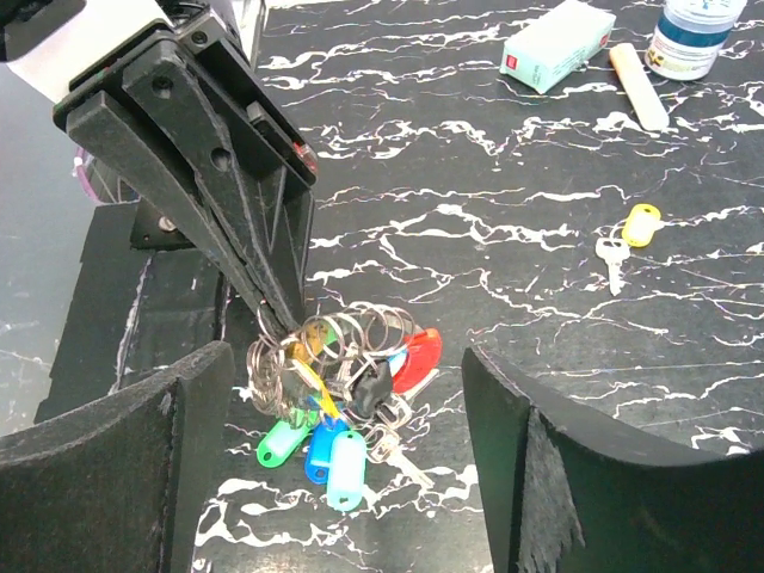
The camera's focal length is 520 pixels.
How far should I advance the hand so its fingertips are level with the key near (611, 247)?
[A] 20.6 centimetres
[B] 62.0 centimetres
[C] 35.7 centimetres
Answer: A
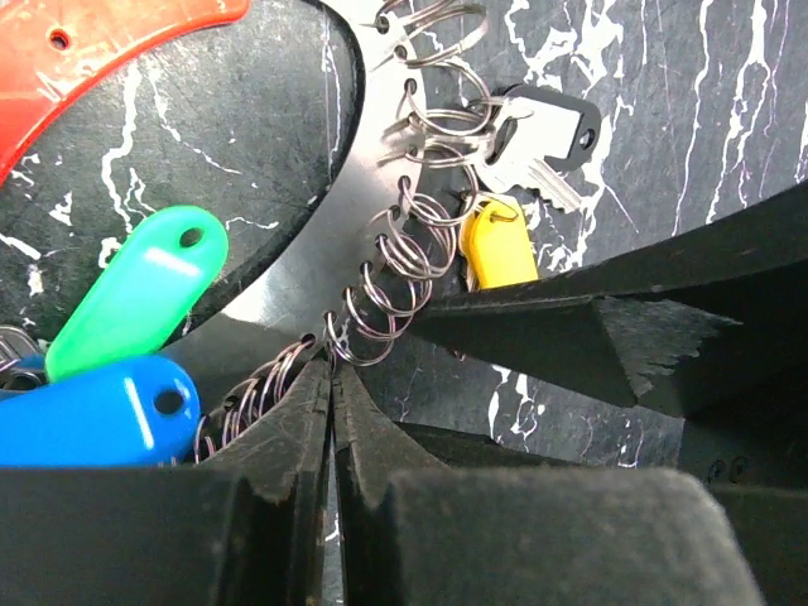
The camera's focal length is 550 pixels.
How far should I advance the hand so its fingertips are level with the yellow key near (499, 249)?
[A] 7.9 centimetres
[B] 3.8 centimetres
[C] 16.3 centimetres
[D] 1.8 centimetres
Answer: B
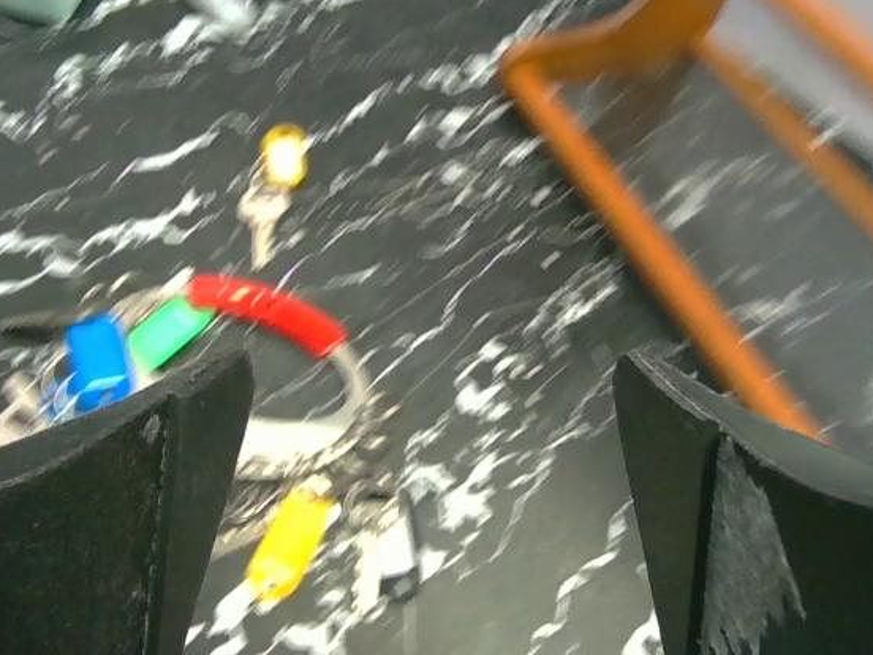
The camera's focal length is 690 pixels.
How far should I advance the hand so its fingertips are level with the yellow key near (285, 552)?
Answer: 1.5 centimetres
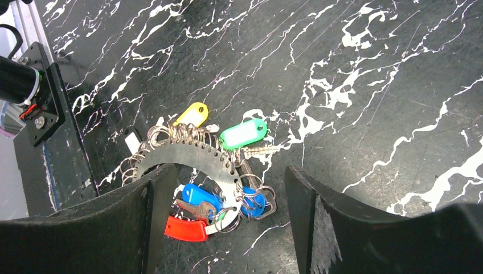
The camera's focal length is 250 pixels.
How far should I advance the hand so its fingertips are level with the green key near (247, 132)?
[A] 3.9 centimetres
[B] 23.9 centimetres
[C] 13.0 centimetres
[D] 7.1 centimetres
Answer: D
